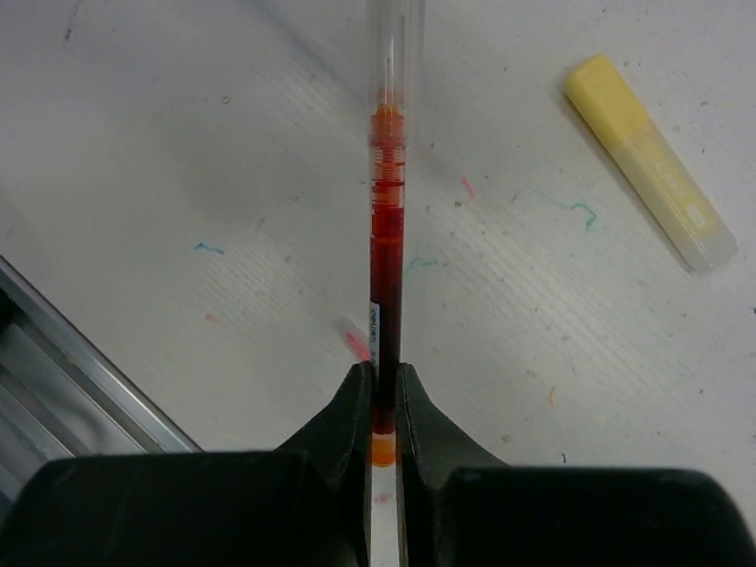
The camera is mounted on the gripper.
How long is the yellow pen at its longest point?
=> About 117 millimeters.
what is distance of the yellow pen to the camera
=> About 218 millimeters.
